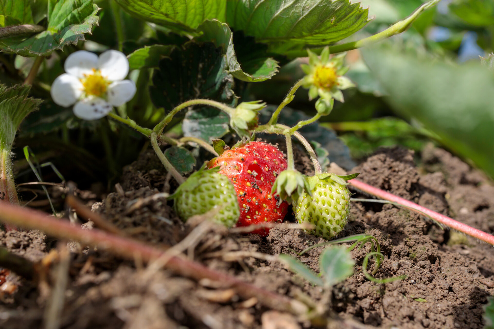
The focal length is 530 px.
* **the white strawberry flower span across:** 0.03 metres.
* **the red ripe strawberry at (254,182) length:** 0.04 metres.
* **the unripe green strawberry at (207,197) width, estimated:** 0.02 metres.
